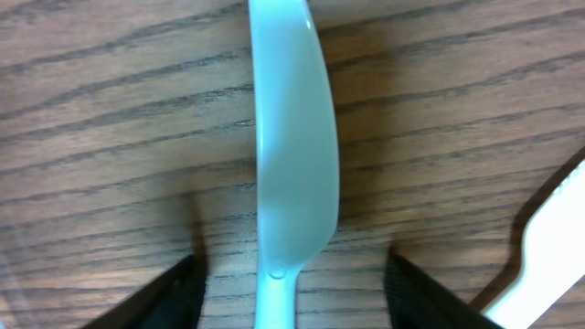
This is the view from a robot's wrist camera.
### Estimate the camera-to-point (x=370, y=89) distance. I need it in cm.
about 7.6 cm

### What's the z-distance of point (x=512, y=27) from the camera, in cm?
about 7.0 cm

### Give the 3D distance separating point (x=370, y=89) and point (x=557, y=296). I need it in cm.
about 9.1 cm

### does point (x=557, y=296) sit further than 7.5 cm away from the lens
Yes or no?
yes

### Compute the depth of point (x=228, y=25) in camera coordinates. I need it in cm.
about 7.2 cm

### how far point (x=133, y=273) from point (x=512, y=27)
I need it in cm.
about 13.0 cm

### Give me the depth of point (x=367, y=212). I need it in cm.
about 8.9 cm

